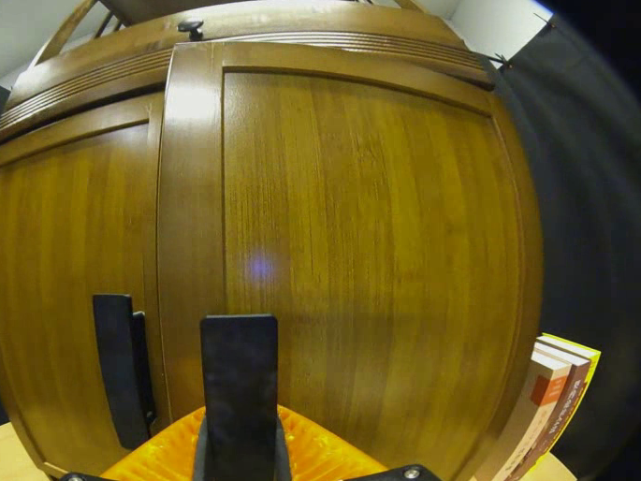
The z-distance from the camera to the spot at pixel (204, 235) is 5.7 in.
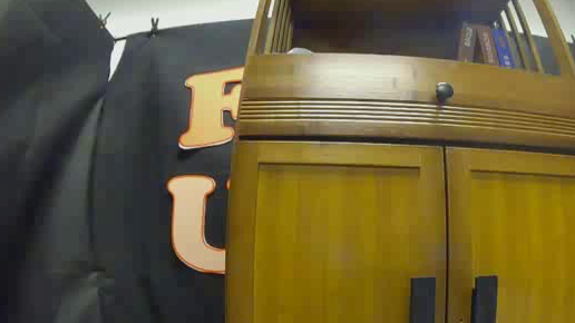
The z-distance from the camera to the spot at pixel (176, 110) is 46.4 in.
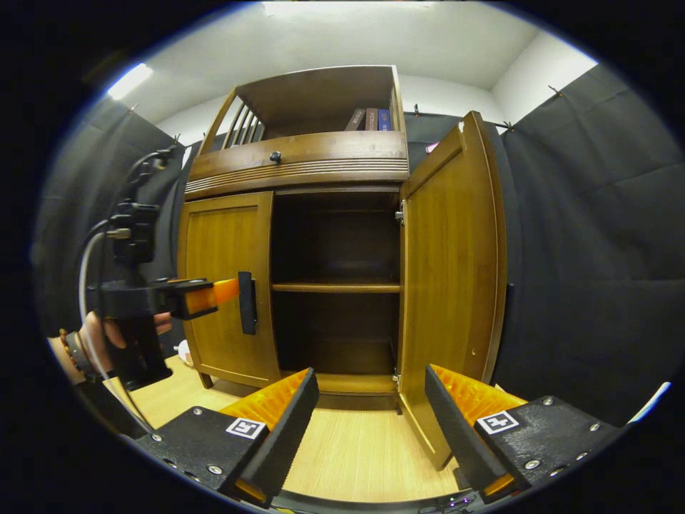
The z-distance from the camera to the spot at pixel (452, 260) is 8.5 in.
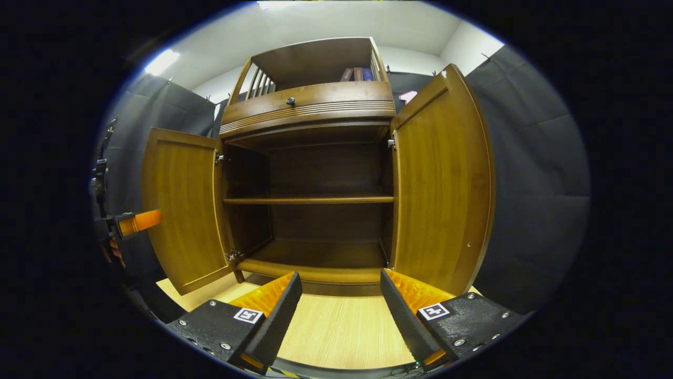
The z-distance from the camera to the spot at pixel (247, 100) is 16.7 in.
